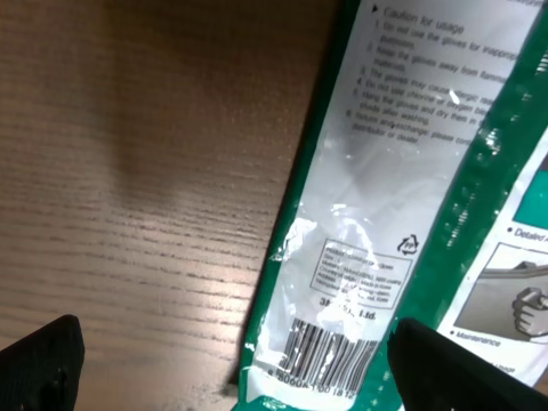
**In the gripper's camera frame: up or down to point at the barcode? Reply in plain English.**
As shown by the wrist cam, the gripper reaches the barcode in aim by moving down.

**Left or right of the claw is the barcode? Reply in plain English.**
To center on the barcode, the arm must translate right.

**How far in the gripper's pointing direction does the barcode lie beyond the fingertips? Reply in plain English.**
The approach-axis offset between the TCP and the barcode is 3.8 cm.

